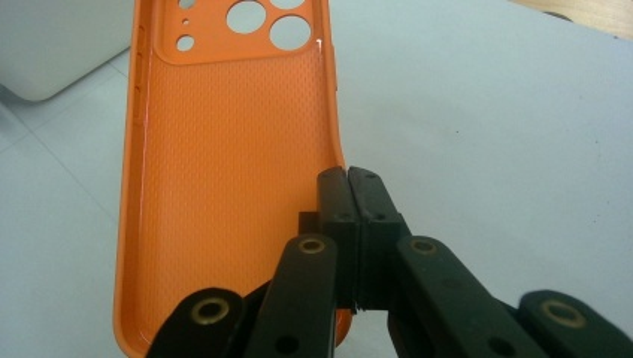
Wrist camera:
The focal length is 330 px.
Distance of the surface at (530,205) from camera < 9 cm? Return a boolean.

False

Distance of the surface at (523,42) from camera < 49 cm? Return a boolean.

True

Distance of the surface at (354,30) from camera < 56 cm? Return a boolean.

True

